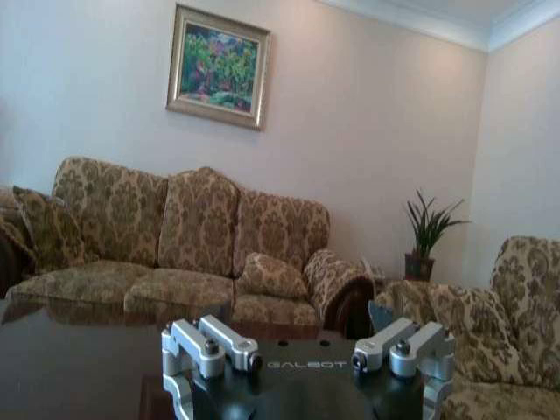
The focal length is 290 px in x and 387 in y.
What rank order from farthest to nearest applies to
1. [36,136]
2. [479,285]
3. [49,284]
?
[479,285], [36,136], [49,284]

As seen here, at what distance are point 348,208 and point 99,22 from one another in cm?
236.7

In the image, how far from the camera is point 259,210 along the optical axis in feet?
7.174

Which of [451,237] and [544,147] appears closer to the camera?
[544,147]

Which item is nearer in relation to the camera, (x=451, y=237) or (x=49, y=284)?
(x=49, y=284)

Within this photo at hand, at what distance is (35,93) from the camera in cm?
215.6

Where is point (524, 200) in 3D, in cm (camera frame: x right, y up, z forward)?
(200.3, 8.0, 233.7)

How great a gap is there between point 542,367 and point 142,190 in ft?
7.970

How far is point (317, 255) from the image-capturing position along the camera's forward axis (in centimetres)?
215.9

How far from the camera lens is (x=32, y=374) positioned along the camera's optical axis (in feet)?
2.273

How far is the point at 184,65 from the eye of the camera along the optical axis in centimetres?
233.1

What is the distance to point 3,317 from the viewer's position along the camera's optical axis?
0.928 m

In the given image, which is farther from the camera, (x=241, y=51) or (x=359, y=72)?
(x=359, y=72)

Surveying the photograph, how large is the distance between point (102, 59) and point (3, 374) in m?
2.115

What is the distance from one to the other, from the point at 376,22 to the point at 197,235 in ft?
7.093

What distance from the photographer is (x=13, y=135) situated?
84.09 inches

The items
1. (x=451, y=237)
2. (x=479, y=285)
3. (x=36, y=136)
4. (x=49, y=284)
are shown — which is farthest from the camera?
(x=451, y=237)

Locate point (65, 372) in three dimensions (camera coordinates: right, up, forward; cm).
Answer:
(-56.0, -30.6, 72.1)

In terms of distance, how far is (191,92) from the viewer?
2355 millimetres

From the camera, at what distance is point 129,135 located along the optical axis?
228.6 cm

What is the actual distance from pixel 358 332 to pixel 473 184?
2.042 metres

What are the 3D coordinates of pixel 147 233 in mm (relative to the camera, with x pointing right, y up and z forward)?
(-970, -103, 2019)

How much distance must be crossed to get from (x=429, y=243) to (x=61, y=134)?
3111 mm
